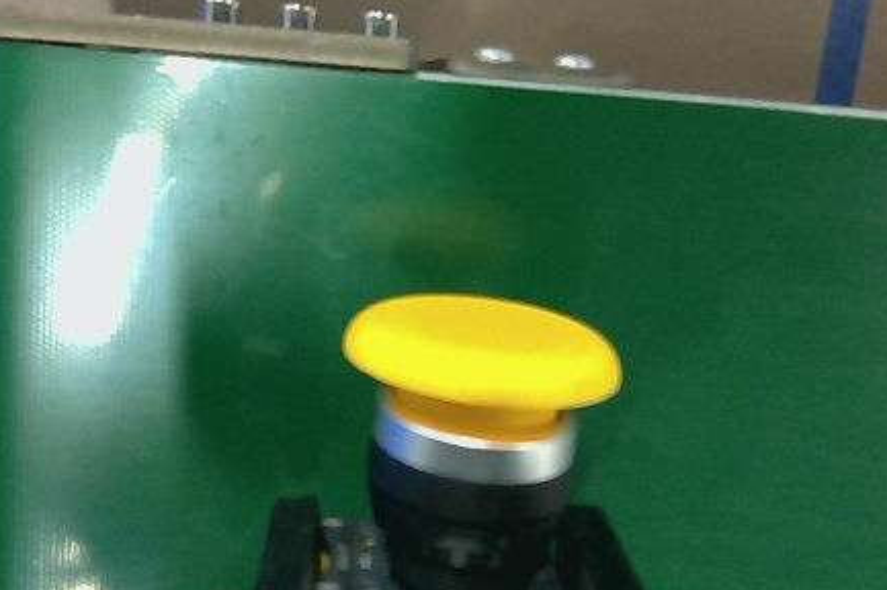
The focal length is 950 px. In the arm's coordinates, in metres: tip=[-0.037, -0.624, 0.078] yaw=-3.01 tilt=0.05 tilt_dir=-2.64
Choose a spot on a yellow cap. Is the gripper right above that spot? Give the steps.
Yellow cap: at (470, 365)
Spot straight below the gripper: (412, 402)
Error right in the picture ~ 0.000 m
Error up in the picture ~ 0.039 m
Picture right, in the arm's axes = (cos(yaw), sin(yaw)) = (cos(-3.01), sin(-3.01)) = (-0.991, -0.131)
Picture up, in the arm's axes = (-sin(yaw), cos(yaw)) = (0.131, -0.991)
Move = error right * picture right + error up * picture up = 0.000 * (-0.991, -0.131) + 0.039 * (0.131, -0.991) = (0.005, -0.039) m
Target = tip + move = (-0.037, -0.624) + (0.005, -0.039) = (-0.032, -0.663) m
Distance to move = sqrt(0.005**2 + (-0.039)**2) = 0.039 m
Lined up (within 0.02 m)? 0.039 >= 0.02, so no
